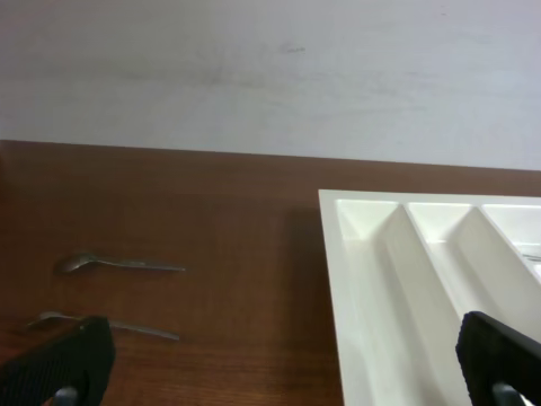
In the camera image, which side of the metal spoon at (76, 261) is the hand on: right or left? right
From the camera's view, does the thin metal utensil at (45, 316) sit left or right of the gripper? left
